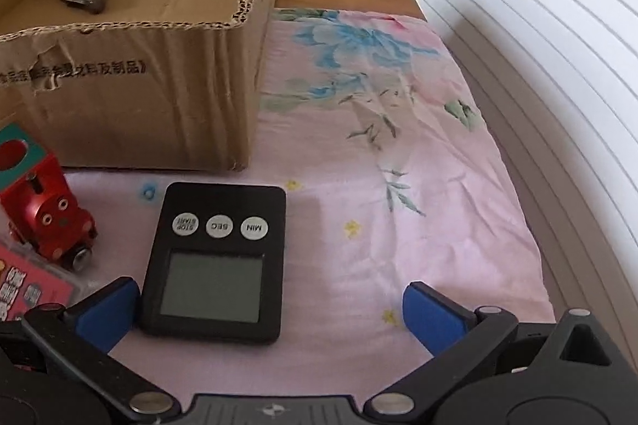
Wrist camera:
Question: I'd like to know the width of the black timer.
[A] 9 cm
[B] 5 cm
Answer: B

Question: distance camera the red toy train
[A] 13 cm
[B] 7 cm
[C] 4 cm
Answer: A

